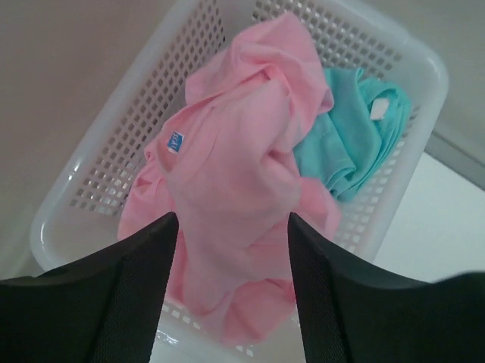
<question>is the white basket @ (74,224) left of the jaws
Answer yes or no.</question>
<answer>Yes</answer>
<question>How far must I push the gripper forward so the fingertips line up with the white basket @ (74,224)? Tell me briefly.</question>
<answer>2.0 inches from the fingertips.</answer>
